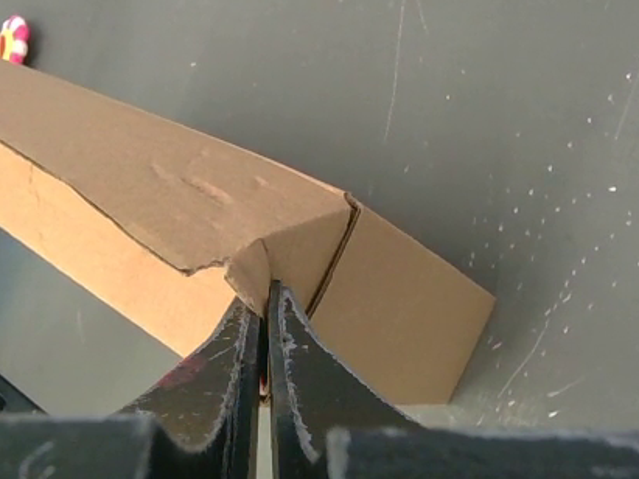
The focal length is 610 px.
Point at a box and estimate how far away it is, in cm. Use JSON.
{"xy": [170, 220], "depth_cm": 13.5}
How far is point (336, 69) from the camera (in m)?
0.393
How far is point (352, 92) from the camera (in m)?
0.383
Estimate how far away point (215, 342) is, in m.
0.106
